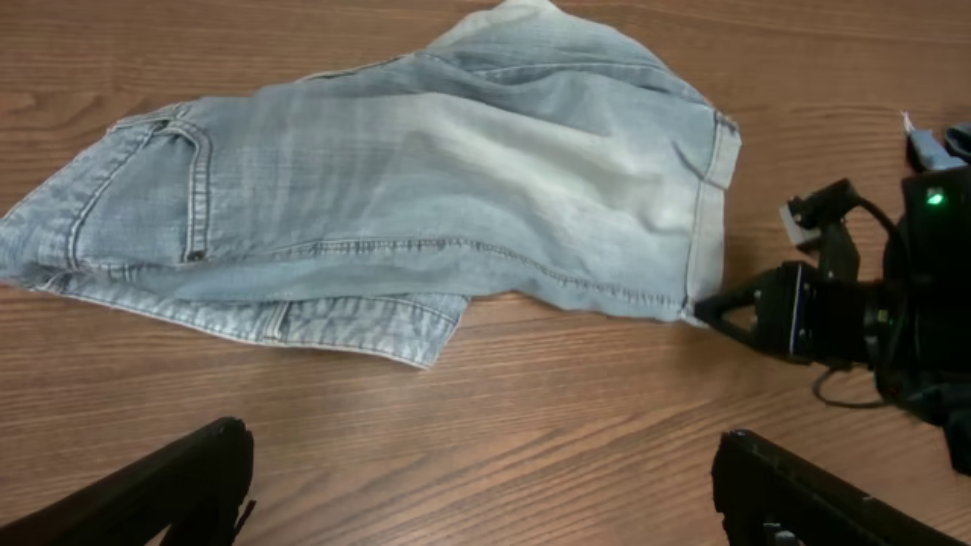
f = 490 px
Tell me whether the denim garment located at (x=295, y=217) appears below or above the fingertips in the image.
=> above
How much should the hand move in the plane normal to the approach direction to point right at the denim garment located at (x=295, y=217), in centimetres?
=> left: 12.0 cm, down: 3.1 cm
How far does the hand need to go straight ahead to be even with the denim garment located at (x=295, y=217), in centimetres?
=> 22.1 cm
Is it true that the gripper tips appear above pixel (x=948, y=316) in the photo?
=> no
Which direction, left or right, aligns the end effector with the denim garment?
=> left
